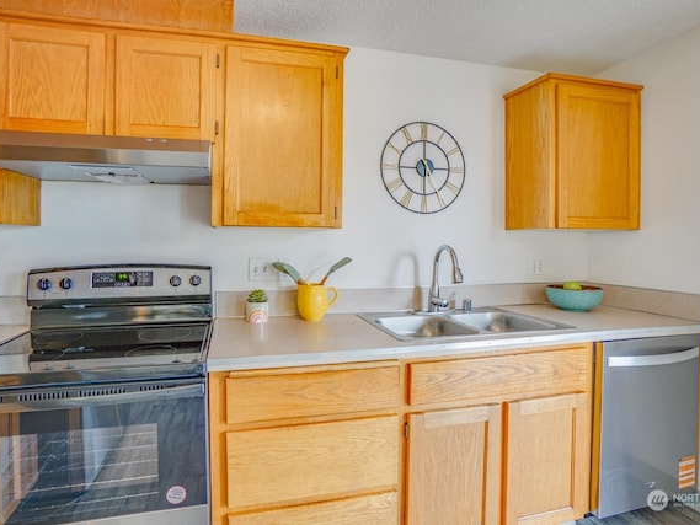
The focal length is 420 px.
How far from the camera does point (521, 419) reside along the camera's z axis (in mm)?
1657

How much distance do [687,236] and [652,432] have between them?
95 centimetres

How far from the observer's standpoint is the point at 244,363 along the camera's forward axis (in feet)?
4.49

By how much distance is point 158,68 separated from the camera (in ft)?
5.42

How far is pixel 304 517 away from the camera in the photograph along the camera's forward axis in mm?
1435

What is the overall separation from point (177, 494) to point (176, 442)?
17 cm

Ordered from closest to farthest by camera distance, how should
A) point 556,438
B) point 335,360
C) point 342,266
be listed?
point 335,360 < point 556,438 < point 342,266

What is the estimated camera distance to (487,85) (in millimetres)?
2382

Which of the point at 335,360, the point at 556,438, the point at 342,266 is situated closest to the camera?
the point at 335,360

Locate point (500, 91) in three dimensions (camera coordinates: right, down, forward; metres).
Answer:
(0.87, -0.99, 2.40)

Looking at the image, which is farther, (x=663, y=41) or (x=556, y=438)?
(x=663, y=41)

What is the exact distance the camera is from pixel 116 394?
128 cm

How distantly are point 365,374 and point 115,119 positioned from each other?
136cm

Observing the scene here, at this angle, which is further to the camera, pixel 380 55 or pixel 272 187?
pixel 380 55

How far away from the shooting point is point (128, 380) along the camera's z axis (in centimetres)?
130

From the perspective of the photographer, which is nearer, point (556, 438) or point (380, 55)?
point (556, 438)

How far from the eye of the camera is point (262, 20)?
76.1 inches

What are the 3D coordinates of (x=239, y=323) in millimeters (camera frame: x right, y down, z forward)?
(-506, 282, 1913)

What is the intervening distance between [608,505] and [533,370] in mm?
714

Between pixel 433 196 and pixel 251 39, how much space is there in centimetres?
118

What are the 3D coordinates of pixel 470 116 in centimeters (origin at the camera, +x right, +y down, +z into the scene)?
(69, -84, 236)

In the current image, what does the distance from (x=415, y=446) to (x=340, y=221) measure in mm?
968

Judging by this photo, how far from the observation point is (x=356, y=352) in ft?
4.79
